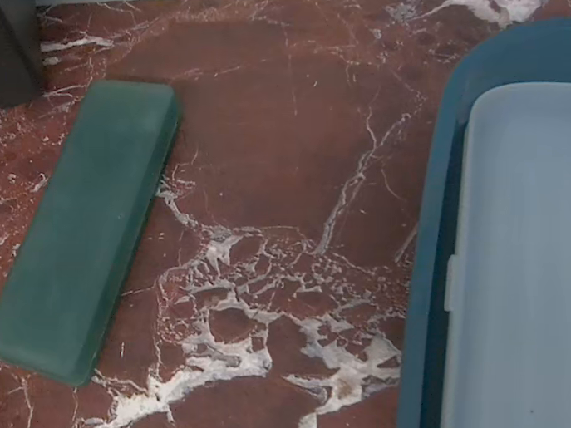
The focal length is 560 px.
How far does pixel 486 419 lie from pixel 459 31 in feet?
0.819

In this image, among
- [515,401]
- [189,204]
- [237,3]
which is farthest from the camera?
[237,3]

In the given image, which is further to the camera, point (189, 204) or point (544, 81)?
point (189, 204)

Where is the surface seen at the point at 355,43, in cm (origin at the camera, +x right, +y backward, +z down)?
(4.2, -42.0, -10.9)

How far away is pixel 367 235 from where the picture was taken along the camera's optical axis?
1.158 ft

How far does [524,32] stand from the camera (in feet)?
1.047

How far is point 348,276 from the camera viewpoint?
1.123 feet

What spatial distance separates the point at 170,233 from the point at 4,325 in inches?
4.67

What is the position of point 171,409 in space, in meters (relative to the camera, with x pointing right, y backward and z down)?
(-0.065, -0.309, 0.103)

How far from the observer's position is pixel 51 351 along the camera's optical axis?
0.978ft

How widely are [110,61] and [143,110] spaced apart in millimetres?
88

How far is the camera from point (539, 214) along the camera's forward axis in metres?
0.300

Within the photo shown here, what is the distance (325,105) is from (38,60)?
0.728ft

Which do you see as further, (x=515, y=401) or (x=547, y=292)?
(x=547, y=292)

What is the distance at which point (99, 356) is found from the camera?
1.041ft

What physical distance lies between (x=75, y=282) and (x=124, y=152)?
9.0cm

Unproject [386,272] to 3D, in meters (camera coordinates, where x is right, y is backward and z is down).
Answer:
(0.051, -0.342, 0.031)

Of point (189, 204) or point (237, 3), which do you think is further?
point (237, 3)

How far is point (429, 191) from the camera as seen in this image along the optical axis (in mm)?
281

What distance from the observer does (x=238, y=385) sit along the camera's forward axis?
0.314 meters

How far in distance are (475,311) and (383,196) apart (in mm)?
102

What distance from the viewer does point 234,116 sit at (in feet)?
1.311

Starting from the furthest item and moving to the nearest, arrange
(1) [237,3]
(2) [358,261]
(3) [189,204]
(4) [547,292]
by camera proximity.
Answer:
(1) [237,3] > (3) [189,204] > (2) [358,261] > (4) [547,292]
